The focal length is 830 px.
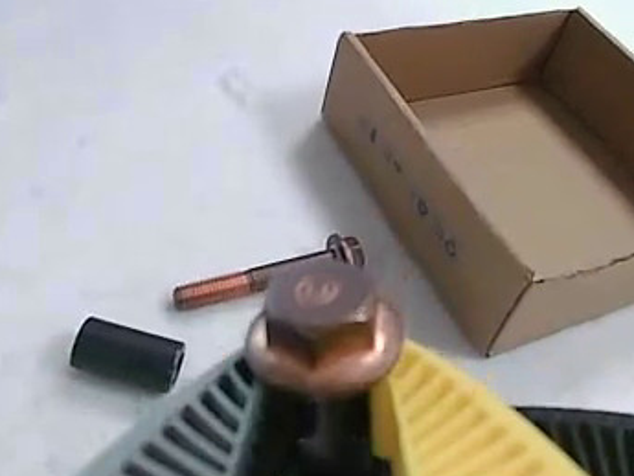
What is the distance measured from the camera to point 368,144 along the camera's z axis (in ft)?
1.221

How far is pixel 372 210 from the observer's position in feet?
1.229

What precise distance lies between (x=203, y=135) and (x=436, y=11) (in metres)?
0.191

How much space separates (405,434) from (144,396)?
0.210 metres

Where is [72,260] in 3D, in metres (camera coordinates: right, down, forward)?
(-0.094, 0.008, 0.329)

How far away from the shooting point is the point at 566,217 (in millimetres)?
392

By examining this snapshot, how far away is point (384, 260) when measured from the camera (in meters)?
0.356

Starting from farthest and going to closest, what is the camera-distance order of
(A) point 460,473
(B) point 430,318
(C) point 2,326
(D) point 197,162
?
(D) point 197,162 > (B) point 430,318 > (C) point 2,326 > (A) point 460,473

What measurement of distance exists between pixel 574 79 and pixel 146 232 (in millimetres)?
249

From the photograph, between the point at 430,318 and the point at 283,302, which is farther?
the point at 430,318

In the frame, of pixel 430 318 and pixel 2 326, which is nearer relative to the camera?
pixel 2 326

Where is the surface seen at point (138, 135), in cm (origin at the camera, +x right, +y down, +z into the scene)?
(-8.1, -4.7, 38.2)

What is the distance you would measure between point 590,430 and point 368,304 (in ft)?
0.126

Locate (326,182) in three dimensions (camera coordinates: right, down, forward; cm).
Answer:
(0.4, -2.5, 38.1)

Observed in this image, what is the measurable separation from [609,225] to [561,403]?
0.112 metres

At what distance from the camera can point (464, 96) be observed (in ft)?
1.444

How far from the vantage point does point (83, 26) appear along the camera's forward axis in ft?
1.401

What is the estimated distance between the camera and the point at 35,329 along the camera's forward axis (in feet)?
1.005

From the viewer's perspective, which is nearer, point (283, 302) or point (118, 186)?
point (283, 302)

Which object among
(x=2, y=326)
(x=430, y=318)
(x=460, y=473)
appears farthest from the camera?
(x=430, y=318)

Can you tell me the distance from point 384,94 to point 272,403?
25.7cm

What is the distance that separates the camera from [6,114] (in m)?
0.376

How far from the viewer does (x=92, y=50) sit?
0.416m
